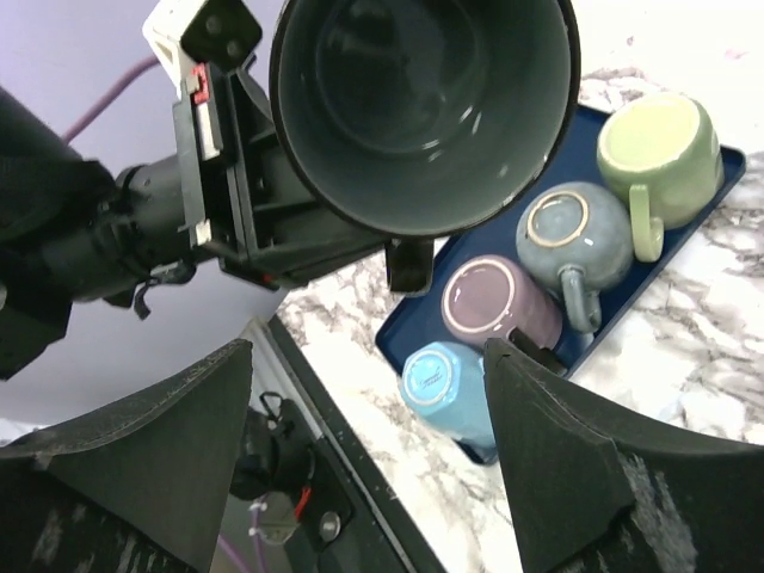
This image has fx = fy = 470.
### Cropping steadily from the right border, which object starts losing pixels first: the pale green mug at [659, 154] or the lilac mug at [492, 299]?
the pale green mug

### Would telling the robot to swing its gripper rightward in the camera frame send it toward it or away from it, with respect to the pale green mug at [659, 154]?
toward it

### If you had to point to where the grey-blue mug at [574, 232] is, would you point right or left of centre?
right

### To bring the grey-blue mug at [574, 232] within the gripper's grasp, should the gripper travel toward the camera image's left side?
no

